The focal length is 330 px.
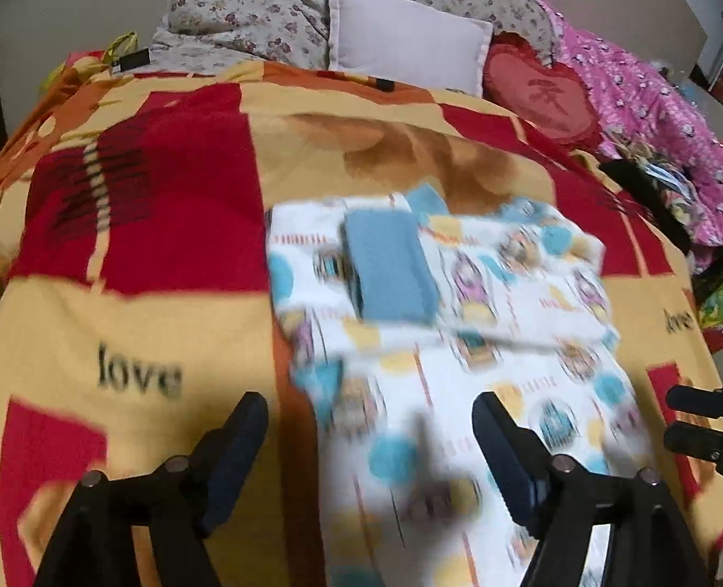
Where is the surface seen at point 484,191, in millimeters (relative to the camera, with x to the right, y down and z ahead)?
(96, -81, 238)

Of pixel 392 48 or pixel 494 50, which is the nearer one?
pixel 392 48

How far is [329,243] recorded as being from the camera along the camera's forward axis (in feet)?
0.616

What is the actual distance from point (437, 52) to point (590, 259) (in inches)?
23.81

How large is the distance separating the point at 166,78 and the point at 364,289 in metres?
0.507

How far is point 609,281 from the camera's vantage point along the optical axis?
25.6cm

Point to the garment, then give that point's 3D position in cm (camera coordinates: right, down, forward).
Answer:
(443, 324), at (4.6, 1.7, 17.7)

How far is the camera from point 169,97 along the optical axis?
0.334 meters

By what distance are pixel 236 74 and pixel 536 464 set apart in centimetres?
48.5

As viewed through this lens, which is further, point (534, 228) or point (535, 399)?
point (534, 228)

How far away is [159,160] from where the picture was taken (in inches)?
7.28

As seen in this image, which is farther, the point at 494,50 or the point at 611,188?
the point at 494,50

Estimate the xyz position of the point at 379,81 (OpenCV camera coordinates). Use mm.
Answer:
(22, -289, 381)

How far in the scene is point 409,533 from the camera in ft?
0.375

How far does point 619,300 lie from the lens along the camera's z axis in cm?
25.0

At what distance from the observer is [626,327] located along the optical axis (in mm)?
241

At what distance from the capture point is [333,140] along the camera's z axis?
205 mm

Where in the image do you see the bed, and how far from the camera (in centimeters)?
[133, 324], 15.4 centimeters

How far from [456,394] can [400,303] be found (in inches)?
2.32
